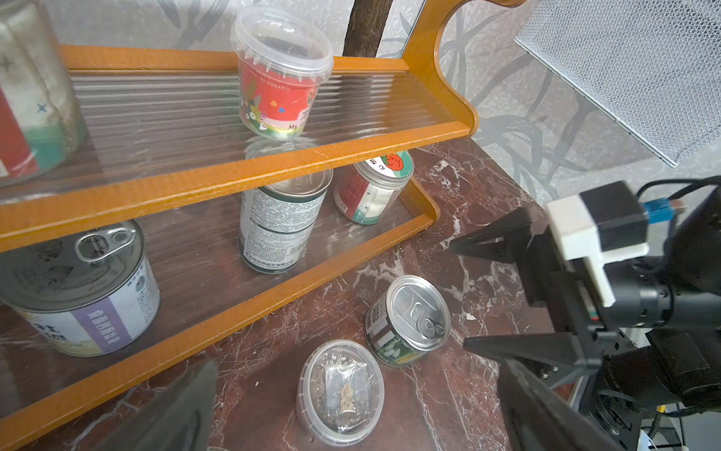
- farther from viewpoint point <641, 36> vs point <422, 289>: point <641, 36>
- measured distance point <641, 36> to point <422, 289>: 60.3 centimetres
- range offset point <437, 100> behind point <131, 70>: 18.1 centimetres
- distance point <396, 16> to point <199, 387>: 86.4 centimetres
